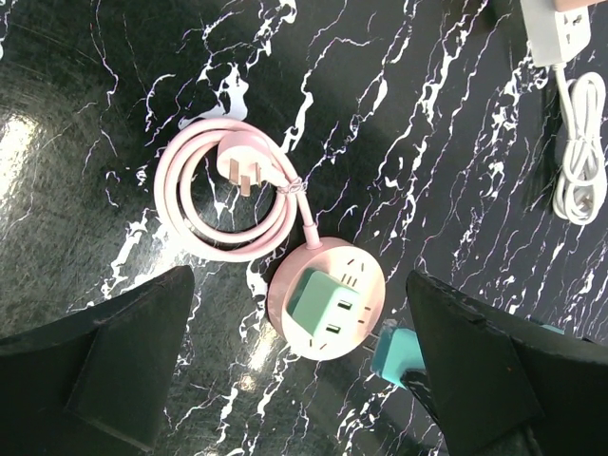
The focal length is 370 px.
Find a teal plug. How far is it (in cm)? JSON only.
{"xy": [324, 306], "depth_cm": 26.3}
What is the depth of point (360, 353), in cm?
37.2
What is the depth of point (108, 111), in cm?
22.4
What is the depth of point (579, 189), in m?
0.450
